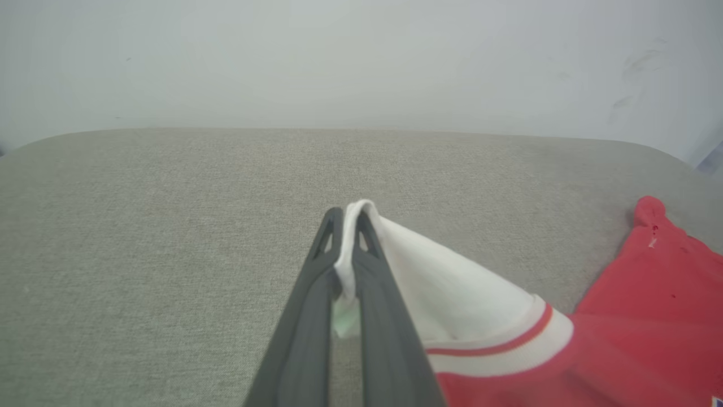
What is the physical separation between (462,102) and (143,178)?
0.581m

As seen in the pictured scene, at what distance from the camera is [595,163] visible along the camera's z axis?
39.8 cm

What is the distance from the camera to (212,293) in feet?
0.628

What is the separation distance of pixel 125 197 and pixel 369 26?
445 millimetres

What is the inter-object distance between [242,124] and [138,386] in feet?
1.639

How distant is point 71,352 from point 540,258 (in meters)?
0.345

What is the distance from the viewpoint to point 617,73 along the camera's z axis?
60.2 cm

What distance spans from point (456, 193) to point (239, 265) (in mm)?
225

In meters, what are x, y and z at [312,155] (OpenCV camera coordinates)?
(-0.059, -0.047, 0.345)

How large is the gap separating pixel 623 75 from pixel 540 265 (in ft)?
2.209

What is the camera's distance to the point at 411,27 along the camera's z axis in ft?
1.622

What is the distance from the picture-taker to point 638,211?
282 millimetres

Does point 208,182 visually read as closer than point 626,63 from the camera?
Yes

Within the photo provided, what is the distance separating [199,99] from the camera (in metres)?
0.526

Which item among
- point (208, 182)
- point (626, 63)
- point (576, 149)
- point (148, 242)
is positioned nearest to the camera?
point (148, 242)

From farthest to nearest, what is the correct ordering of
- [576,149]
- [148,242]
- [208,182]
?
[576,149]
[208,182]
[148,242]

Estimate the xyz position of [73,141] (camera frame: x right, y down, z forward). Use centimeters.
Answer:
(-37.7, -6.8, 34.7)

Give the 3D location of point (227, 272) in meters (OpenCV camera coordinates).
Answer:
(-0.098, 0.059, 0.204)

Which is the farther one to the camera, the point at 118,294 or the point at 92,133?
the point at 92,133

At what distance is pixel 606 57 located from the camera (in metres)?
0.575

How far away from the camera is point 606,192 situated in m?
0.332

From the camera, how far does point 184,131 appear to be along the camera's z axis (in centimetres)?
39.2

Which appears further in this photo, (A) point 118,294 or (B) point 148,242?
(B) point 148,242
